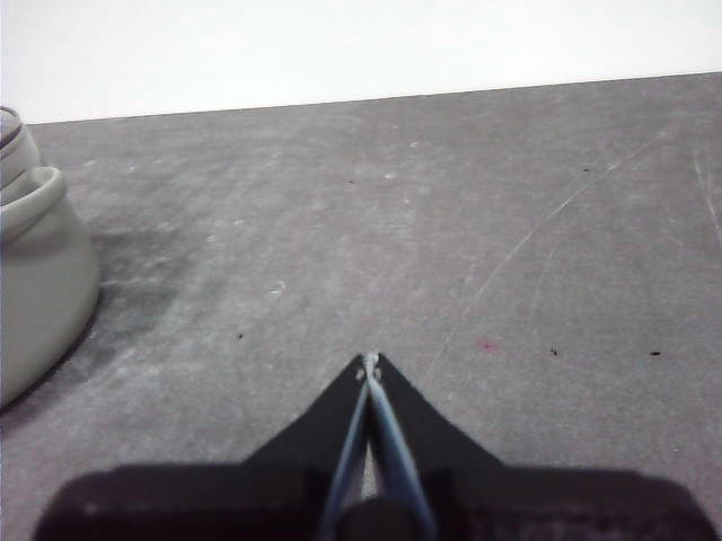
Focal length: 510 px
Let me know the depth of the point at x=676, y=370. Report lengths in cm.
It's 26.7 centimetres away.
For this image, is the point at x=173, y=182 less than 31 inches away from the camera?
Yes
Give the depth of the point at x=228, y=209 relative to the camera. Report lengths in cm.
Estimated at 49.7 centimetres.
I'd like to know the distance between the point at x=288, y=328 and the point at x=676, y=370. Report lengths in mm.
Estimated: 225 millimetres.
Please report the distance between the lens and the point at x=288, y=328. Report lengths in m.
Roughly 0.335 metres.
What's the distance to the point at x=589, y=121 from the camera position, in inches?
Depth: 22.5 inches.
